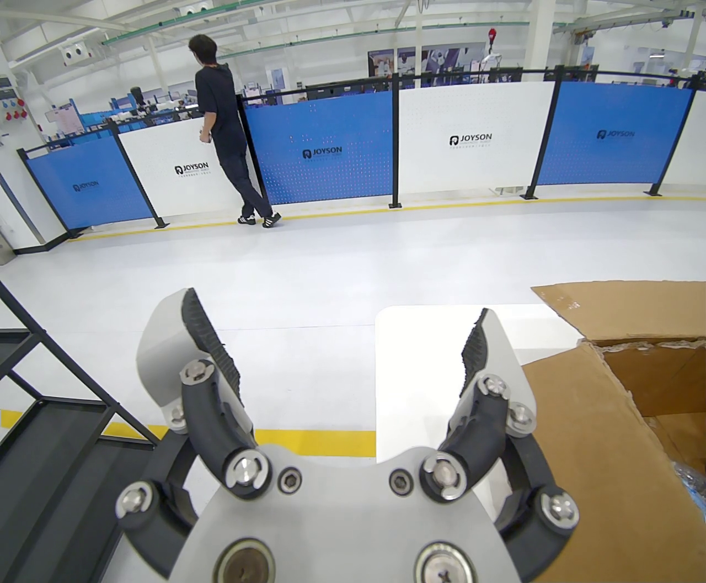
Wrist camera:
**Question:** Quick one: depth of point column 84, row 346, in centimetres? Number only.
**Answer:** 154.7

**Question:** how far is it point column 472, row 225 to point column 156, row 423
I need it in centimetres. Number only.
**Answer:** 254.5

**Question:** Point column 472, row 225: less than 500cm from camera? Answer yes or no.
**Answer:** Yes.

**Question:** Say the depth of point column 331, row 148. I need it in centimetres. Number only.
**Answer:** 246.9

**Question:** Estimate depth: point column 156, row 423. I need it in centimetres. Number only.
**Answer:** 113.0

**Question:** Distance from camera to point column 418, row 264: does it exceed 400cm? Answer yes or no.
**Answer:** No.

